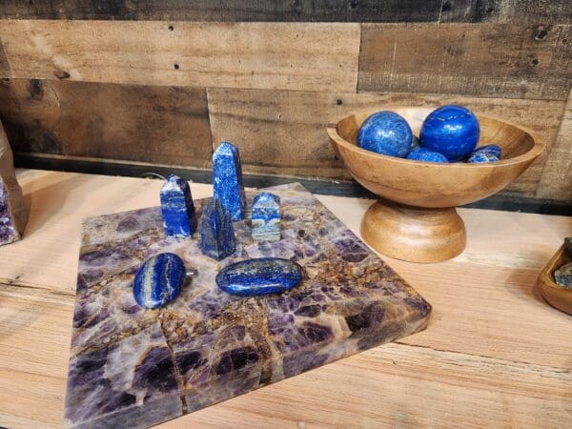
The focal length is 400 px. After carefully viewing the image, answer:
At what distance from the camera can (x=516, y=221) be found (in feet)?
2.52

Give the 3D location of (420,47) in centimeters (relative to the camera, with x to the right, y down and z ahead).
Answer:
(25, -30, 72)

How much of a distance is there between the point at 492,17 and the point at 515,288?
458 mm

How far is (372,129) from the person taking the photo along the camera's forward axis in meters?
0.61

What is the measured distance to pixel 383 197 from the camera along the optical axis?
621 mm

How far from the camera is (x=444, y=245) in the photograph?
62 centimetres

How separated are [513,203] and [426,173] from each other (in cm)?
41

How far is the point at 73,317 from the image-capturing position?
50 centimetres

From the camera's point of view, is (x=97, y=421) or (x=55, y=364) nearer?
(x=97, y=421)

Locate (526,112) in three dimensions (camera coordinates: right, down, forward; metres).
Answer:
(0.44, -0.19, 0.73)

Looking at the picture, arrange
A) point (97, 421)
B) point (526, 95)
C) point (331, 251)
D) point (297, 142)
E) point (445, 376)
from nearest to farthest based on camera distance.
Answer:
point (97, 421), point (445, 376), point (331, 251), point (526, 95), point (297, 142)

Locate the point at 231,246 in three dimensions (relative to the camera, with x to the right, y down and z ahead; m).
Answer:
(-0.08, 0.05, 0.60)

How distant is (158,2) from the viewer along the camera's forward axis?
2.58 ft

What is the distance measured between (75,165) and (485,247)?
3.10 ft

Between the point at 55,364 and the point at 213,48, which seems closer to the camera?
the point at 55,364

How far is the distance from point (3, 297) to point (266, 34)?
63 cm

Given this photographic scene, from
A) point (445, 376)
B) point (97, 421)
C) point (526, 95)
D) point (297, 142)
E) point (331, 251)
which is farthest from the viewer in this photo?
point (297, 142)

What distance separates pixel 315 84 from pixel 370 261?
1.30ft

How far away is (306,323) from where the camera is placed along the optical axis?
0.48 metres

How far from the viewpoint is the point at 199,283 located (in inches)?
21.5

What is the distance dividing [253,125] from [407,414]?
0.63m

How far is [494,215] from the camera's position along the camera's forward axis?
788 mm
